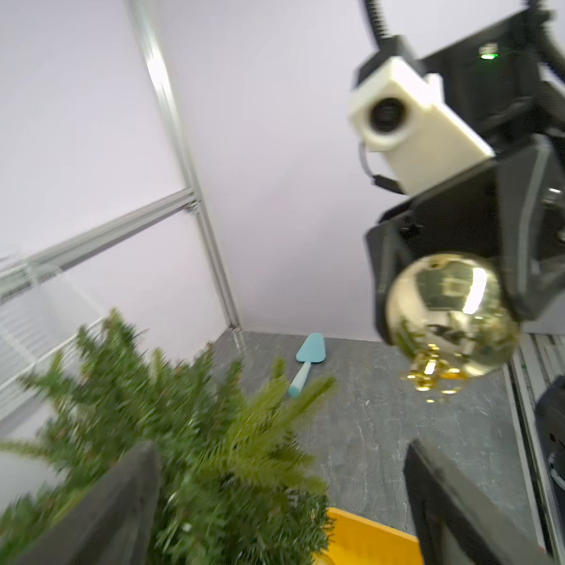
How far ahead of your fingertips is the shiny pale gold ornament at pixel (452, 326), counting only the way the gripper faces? 1.8 inches.
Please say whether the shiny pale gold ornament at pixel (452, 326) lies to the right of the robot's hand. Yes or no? Yes.
